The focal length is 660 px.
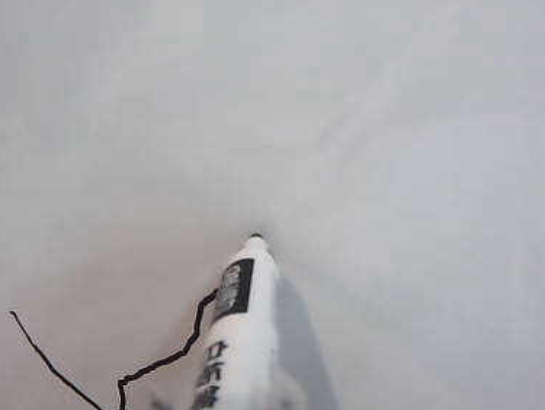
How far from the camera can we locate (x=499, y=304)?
0.17m

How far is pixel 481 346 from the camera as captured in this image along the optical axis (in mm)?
181

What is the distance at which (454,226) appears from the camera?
170mm

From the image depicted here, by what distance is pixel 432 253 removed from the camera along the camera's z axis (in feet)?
0.57

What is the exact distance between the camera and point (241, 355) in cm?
11.5

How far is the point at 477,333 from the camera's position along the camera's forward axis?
7.09 inches

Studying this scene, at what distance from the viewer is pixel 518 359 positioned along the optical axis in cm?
18.0

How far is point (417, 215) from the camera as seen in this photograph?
0.17m
